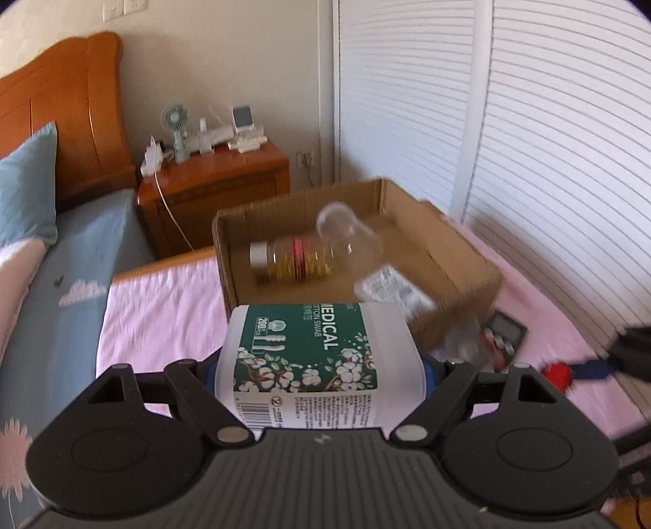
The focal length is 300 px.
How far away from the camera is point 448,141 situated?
2.239ft

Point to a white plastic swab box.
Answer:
(319, 363)

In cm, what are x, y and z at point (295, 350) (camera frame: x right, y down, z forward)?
(-1.0, 2.8, 11.0)

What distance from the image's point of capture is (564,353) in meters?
0.263

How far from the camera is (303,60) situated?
1.026 metres

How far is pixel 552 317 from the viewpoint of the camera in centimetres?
30.3

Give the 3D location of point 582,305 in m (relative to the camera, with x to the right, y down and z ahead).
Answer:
(0.496, 0.062, 0.417)

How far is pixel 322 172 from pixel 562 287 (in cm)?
116.1

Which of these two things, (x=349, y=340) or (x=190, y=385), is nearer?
(x=190, y=385)

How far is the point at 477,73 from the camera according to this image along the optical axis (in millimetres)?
477

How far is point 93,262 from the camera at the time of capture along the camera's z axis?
1.833 feet

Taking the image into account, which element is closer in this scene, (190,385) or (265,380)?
(190,385)

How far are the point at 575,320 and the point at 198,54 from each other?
138.7cm

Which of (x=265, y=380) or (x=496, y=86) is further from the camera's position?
(x=496, y=86)

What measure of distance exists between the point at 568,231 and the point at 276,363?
0.576 meters

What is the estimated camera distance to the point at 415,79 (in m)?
0.693

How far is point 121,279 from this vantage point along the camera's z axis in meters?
0.387

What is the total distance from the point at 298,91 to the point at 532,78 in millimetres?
976
